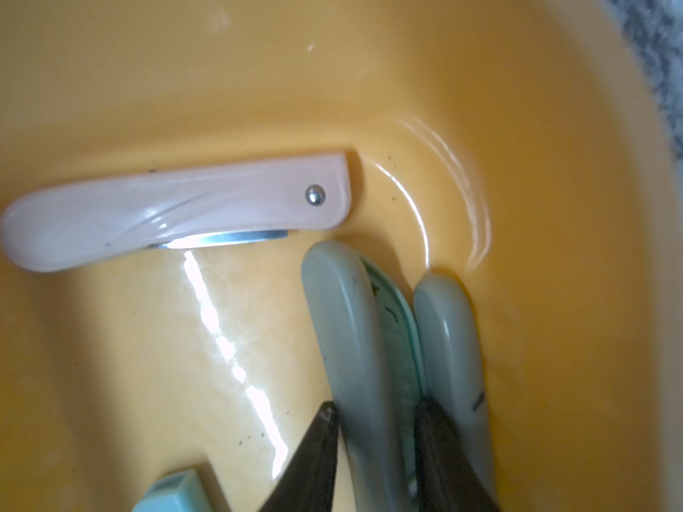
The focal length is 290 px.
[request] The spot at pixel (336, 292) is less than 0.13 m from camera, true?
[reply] yes
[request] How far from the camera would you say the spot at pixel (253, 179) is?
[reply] roughly 0.090 m
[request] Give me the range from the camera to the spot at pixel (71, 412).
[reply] roughly 0.102 m
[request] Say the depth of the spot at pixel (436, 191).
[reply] roughly 0.090 m
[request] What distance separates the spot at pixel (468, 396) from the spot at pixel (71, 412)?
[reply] roughly 0.126 m
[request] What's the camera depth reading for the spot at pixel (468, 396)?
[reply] roughly 0.078 m
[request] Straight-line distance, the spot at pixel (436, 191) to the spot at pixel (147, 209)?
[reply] roughly 0.088 m
